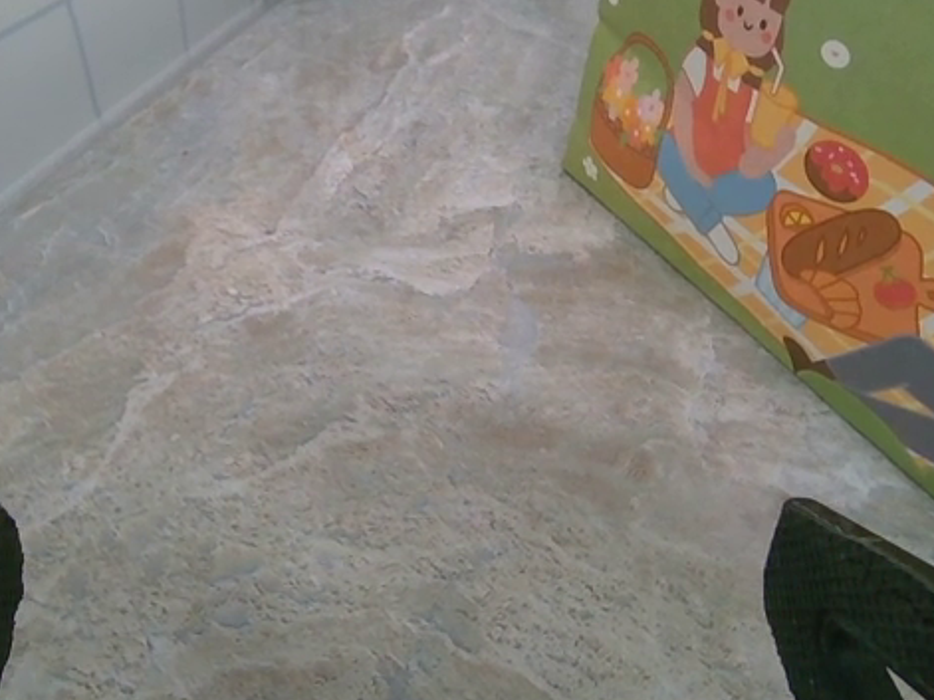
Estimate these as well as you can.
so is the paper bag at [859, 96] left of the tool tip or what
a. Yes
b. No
b
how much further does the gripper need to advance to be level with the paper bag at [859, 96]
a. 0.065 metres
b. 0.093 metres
b
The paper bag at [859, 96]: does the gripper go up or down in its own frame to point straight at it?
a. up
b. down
a
